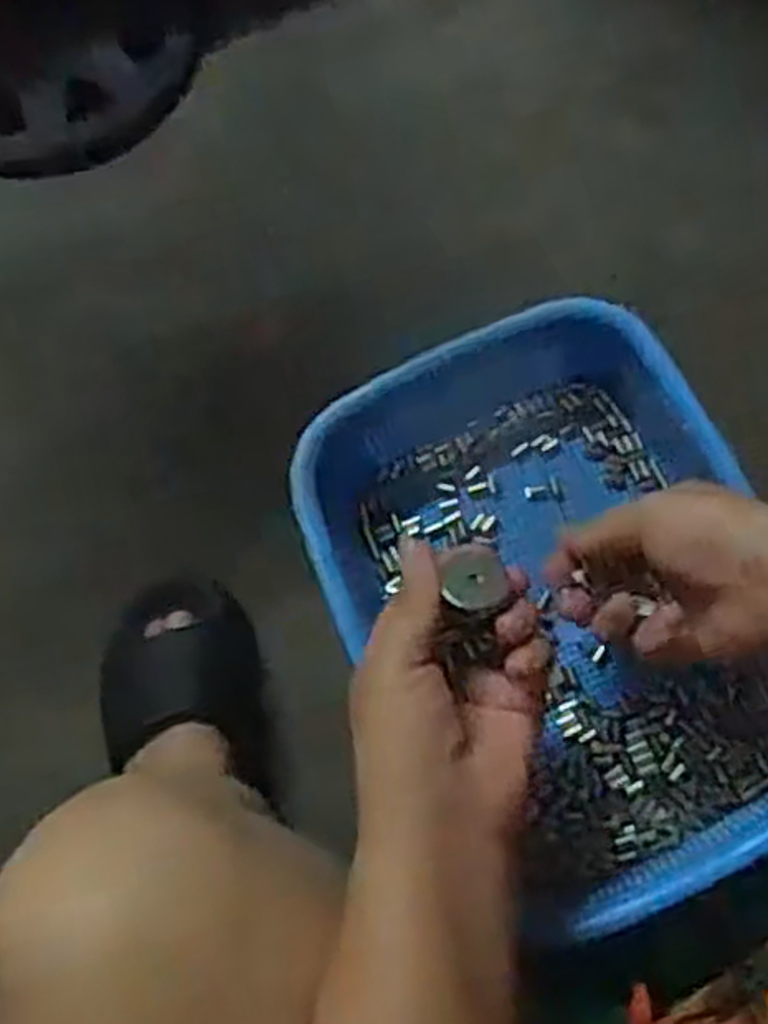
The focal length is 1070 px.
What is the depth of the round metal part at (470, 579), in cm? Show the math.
Opposite edges: (439, 578), (510, 578)
Real size ≈ 2.9 cm
Size in the image = 510 − 439 = 71 px
Distance from the camera = focal length × real size ÷ size in the image = 1070 × 2.9 ÷ 71 = 43.7 cm
